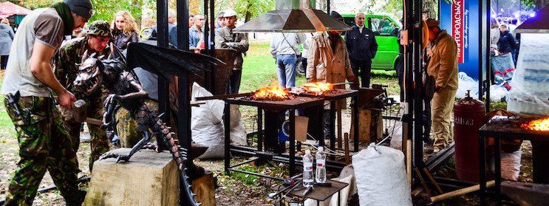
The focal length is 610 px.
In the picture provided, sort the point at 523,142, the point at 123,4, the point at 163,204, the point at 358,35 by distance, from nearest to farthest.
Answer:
the point at 163,204
the point at 523,142
the point at 358,35
the point at 123,4

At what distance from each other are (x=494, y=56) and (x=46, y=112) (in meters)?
12.5

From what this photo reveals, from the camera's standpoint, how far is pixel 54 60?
645cm

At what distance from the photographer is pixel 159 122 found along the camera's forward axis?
168 inches

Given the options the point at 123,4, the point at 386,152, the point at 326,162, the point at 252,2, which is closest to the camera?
the point at 386,152

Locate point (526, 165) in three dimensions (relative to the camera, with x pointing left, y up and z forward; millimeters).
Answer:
(-3295, -812, 8003)

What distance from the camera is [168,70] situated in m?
4.17

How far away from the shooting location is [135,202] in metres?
4.30

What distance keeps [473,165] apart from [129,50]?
4.53m

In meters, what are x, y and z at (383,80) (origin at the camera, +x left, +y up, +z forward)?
(-3.24, 0.68, 18.25)

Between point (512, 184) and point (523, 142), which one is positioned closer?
point (512, 184)

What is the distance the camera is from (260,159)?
319 inches

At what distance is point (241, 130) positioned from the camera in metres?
8.99

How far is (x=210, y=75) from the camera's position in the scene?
8941 mm

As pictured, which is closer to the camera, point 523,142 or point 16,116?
point 16,116

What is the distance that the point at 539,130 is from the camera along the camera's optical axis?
5.18 metres

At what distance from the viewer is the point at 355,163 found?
5.20m

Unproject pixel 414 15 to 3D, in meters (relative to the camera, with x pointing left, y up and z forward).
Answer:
(-1.45, 0.91, 6.33)

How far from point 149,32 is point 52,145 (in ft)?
14.8

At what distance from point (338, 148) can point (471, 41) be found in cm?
662

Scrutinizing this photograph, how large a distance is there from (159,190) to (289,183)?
128cm

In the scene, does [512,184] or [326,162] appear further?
[326,162]

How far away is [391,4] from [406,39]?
780cm
